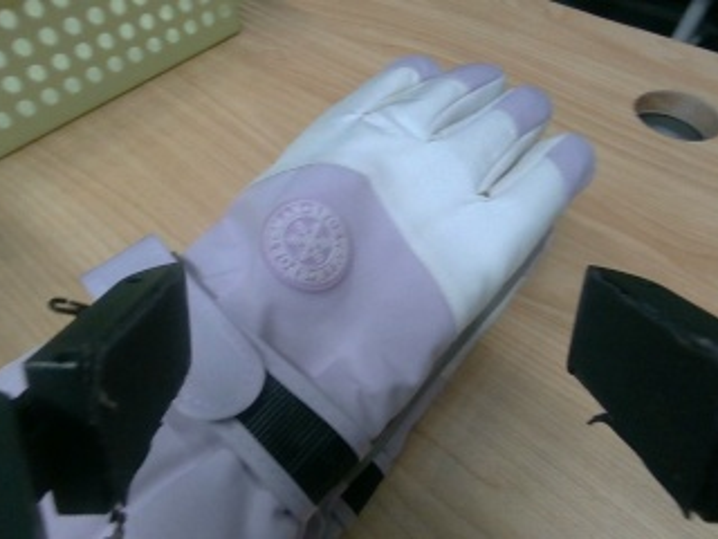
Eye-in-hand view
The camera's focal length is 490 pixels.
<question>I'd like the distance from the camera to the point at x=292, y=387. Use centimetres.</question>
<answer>12.7 centimetres.</answer>
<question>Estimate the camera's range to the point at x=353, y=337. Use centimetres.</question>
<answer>14.5 centimetres.</answer>
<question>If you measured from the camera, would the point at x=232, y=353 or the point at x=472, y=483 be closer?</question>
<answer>The point at x=232, y=353.</answer>
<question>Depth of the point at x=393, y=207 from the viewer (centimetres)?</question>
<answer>16.3 centimetres.</answer>
